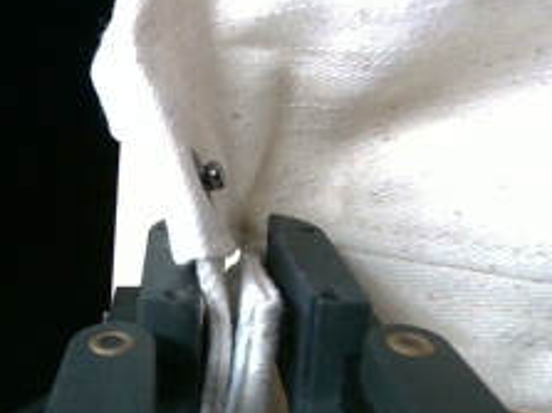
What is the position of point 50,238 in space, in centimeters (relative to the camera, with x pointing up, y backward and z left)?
(-6.3, -100.3, 44.3)

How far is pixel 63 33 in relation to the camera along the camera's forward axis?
88.4cm

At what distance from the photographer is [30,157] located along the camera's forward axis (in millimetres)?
962

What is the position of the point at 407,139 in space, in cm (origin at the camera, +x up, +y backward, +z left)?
(2.2, -18.8, -4.2)

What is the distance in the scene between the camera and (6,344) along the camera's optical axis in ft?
3.389

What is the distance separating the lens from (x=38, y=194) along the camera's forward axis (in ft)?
3.207

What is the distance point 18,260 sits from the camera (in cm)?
100.1

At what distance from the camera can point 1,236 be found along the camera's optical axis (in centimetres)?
97.9

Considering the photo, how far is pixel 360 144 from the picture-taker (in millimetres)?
187

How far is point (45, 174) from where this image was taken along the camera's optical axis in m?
0.973

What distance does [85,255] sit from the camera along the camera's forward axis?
1026 mm
